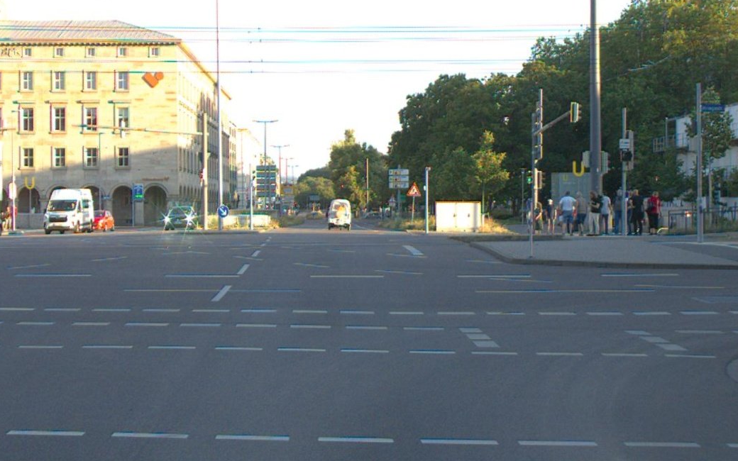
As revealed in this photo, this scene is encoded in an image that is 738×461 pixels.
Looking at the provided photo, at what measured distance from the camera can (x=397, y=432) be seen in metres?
8.12

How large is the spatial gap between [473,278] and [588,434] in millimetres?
14187

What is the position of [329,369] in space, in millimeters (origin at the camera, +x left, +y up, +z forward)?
(376, -1268, 10940)

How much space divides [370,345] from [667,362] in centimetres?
315

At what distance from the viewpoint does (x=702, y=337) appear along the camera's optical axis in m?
13.9

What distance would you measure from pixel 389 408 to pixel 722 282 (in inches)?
524

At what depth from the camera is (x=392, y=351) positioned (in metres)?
12.3

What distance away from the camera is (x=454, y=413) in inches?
351

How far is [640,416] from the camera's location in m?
8.95

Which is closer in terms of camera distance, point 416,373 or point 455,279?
point 416,373

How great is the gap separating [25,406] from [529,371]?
481cm

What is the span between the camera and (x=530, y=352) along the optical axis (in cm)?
1233

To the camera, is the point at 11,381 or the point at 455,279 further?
the point at 455,279

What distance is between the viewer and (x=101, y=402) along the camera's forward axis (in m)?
8.89

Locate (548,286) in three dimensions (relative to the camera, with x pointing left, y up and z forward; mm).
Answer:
(-3164, -952, 20344)

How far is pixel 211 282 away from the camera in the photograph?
21289 mm

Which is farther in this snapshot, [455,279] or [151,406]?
[455,279]

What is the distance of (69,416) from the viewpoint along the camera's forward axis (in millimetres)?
8318

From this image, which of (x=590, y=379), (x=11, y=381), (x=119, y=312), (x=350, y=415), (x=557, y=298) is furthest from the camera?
(x=557, y=298)

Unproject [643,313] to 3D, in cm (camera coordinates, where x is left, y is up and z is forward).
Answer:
(-388, -112, 1631)

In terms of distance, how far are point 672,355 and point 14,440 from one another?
7.30 meters

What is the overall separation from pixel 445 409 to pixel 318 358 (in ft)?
9.41

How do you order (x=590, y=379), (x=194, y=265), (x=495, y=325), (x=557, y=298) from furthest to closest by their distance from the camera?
(x=194, y=265) > (x=557, y=298) > (x=495, y=325) > (x=590, y=379)
